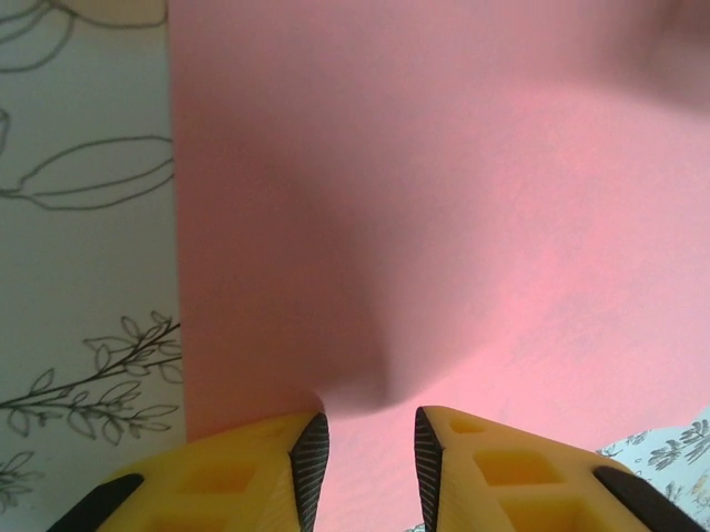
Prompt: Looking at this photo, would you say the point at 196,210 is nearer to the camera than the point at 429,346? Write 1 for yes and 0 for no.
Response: 1

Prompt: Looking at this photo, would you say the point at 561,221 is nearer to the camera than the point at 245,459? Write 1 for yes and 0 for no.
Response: 0

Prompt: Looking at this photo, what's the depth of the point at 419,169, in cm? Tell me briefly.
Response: The camera sees the point at 419,169 at a depth of 7.8 centimeters.

